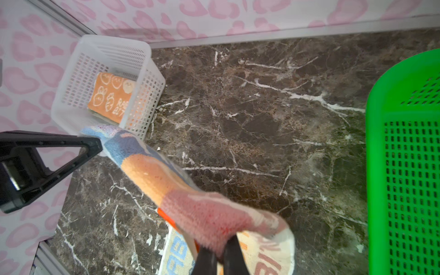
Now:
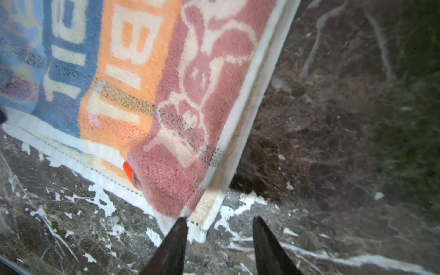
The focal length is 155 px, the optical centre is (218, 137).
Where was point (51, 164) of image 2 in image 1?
[159, 253]
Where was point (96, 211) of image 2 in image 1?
out of view
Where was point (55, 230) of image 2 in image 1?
out of view
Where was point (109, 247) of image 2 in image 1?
out of view
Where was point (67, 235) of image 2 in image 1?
out of view
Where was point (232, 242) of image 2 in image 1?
out of view
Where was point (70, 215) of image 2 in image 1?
out of view
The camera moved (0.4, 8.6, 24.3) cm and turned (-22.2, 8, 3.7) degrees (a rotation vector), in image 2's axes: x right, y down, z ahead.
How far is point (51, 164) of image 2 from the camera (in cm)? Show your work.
Same point in image 1: (159, 253)
Lens distortion: small, but non-square pixels can throw off triangulation
Depth ≈ 17.3 cm
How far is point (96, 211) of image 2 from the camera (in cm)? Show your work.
Same point in image 1: out of view, so can't triangulate
Depth ≈ 16.8 cm
